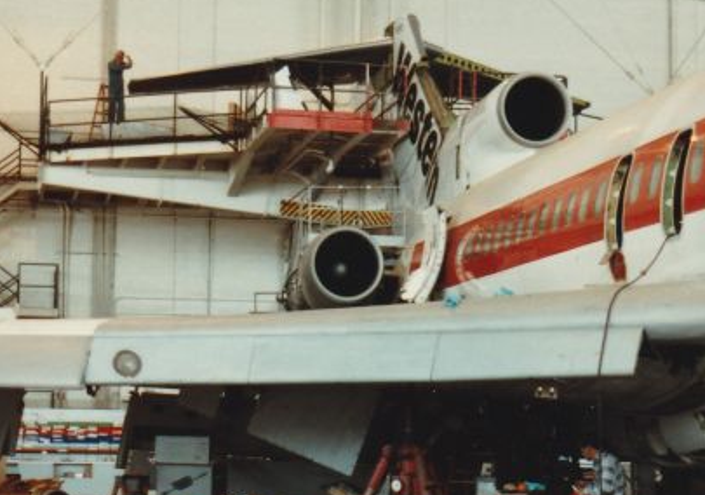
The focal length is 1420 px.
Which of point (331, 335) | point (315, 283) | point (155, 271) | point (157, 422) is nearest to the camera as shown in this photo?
point (331, 335)

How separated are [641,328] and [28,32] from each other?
2087cm

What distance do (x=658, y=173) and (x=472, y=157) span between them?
5.68 metres

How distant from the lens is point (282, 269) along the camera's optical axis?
2891 cm

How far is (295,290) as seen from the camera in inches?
764

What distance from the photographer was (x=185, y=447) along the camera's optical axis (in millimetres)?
13108

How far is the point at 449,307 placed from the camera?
1080 cm

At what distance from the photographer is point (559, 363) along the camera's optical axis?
9.66m

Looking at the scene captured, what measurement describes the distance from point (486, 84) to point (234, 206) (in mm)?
5853

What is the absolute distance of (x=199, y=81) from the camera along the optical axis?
77.2ft

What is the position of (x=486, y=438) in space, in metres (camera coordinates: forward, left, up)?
(13.66, -1.29, -1.84)

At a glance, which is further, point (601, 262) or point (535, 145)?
point (535, 145)

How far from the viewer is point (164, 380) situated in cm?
1098

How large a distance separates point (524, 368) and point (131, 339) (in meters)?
3.15

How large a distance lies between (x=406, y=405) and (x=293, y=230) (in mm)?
16393

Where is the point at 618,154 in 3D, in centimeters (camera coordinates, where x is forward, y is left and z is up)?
(1177, -222, 78)

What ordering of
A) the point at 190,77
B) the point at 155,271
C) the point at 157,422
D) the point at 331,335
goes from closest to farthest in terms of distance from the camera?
the point at 331,335 < the point at 157,422 < the point at 190,77 < the point at 155,271

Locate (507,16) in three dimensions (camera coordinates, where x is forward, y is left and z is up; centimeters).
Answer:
(2941, -320, 476)

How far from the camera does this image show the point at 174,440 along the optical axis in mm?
13131

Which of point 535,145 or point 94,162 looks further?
point 94,162

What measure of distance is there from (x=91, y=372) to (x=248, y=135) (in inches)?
614

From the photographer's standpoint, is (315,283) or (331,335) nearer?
(331,335)

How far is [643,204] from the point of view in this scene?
10921 mm
